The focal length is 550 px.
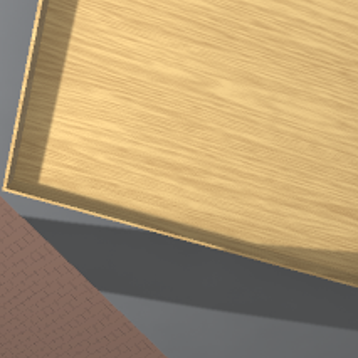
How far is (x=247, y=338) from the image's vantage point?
497mm

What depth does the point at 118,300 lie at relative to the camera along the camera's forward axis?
1.604 ft

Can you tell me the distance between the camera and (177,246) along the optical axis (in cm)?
45.9

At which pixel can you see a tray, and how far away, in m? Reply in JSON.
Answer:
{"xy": [252, 36], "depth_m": 0.371}

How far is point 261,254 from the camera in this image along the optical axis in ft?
1.446

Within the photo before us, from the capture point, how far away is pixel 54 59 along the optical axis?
1.294 feet

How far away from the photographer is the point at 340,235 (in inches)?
17.20
